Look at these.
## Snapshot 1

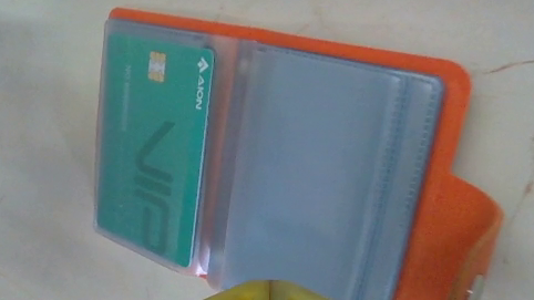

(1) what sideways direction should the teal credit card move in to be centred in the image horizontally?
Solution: right
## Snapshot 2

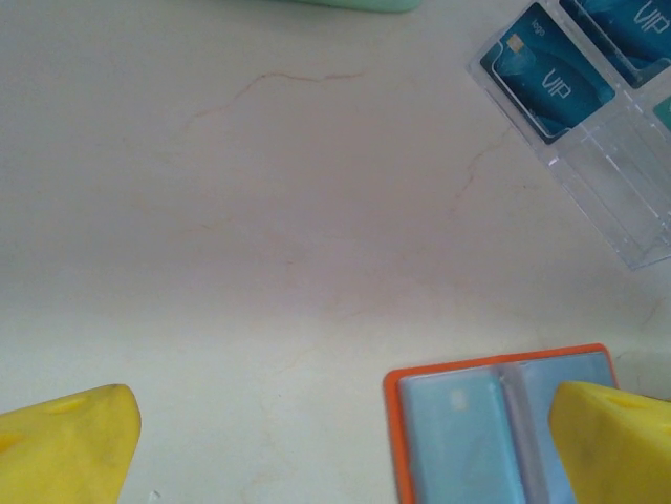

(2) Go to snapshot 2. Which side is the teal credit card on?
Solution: right
